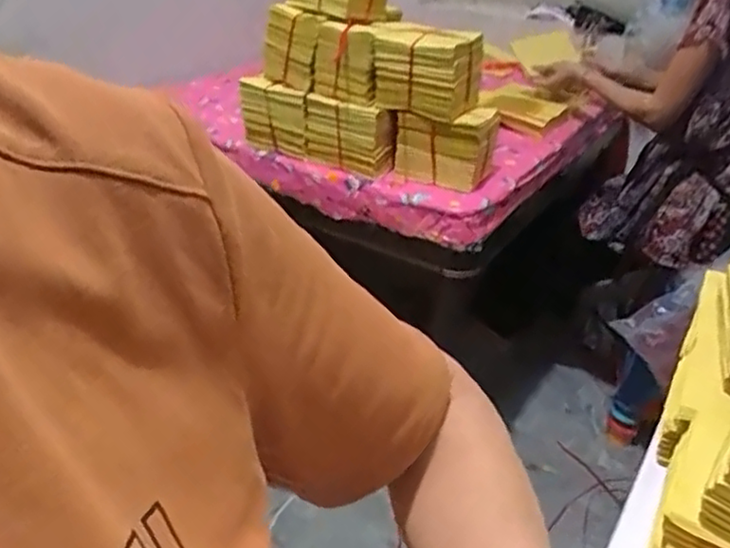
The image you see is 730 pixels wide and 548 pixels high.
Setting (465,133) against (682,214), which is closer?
(465,133)

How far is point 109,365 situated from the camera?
0.184 metres

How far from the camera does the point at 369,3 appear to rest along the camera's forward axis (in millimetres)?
1302

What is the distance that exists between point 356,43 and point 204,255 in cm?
115.9

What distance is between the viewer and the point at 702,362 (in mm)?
677

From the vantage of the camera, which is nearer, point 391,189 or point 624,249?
point 391,189

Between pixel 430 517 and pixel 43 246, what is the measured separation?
0.209 metres

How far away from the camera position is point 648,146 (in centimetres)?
185.9

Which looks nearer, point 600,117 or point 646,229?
point 646,229

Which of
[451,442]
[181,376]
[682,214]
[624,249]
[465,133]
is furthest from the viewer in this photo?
[624,249]

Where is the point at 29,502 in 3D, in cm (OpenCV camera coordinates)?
(-7.6, 5.2, 15.3)

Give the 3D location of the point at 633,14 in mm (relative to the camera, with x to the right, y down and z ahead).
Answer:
(804, -775, 2009)

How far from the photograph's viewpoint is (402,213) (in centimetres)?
132.1

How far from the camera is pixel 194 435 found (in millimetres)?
206

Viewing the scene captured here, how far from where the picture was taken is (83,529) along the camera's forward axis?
0.160 m

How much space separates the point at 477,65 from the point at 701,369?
774 mm

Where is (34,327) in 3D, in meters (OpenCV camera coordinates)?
(-0.082, 0.013, 0.167)

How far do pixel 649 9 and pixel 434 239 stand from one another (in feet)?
3.951

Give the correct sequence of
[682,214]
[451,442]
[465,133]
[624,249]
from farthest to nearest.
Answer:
[624,249] → [682,214] → [465,133] → [451,442]

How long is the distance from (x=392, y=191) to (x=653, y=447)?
81.0cm

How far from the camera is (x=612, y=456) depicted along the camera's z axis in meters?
1.950

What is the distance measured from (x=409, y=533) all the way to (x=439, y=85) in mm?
1038

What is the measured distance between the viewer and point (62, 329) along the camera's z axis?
0.173 meters
